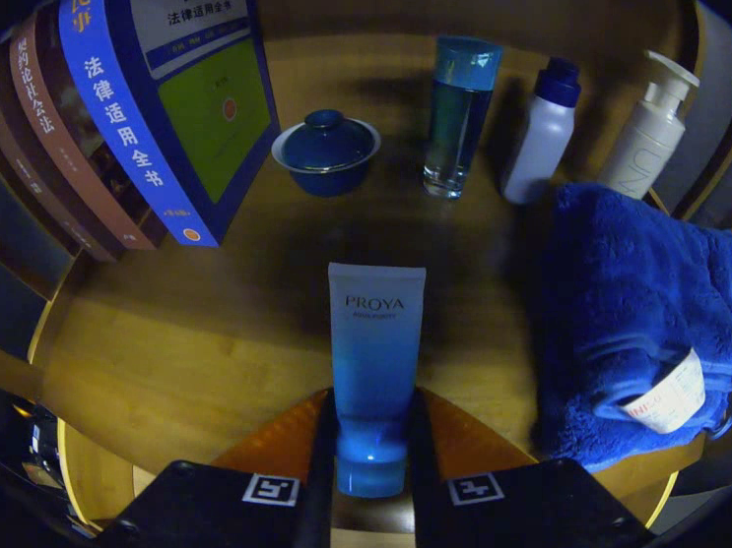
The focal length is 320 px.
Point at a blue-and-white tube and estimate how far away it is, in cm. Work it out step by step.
Pixel: (374, 366)
Edges: (333, 380), (414, 384)
Span in the image = sqrt((414 - 333)**2 + (384 - 380)**2) = 81 px
Real span ~ 3.0 cm
Depth = focal length * real span / span in the image = 320 * 3.0 / 81 = 11.9 cm
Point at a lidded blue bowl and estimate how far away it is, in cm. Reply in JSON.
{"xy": [327, 151], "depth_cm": 18.8}
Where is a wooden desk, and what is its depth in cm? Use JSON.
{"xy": [181, 346], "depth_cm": 16.6}
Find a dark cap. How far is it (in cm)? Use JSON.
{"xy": [560, 84], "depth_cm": 13.9}
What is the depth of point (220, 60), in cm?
15.1
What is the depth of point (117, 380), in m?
0.147
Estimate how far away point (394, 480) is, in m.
0.105
